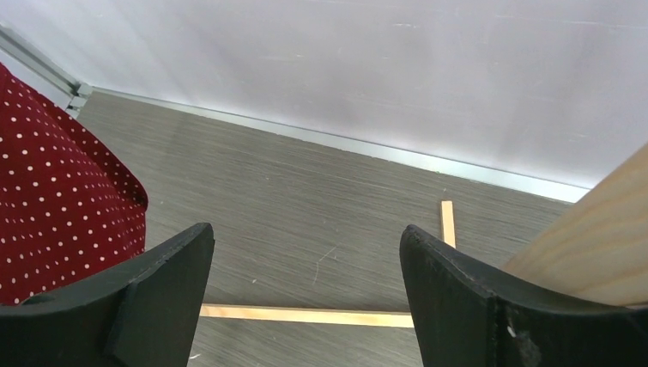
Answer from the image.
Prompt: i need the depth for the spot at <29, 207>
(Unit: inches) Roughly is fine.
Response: Approximately 9 inches.

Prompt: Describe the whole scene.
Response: Two black gripper fingers reach in from the bottom over a grey, wood-grained surface with a pale panel behind it. Dark red fabric with small white dots is at the left, and a pale wooden object is at the right. Thin strips of light wood lie on the surface.

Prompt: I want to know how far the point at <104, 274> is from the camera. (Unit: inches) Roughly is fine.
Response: Approximately 3 inches.

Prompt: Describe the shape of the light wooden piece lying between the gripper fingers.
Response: Long, thin and straight

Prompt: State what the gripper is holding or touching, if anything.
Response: Nothing is held between the two black gripper fingers.

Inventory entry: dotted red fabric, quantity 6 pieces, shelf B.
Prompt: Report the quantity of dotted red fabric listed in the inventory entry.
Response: The listed quantity is 6 pieces.

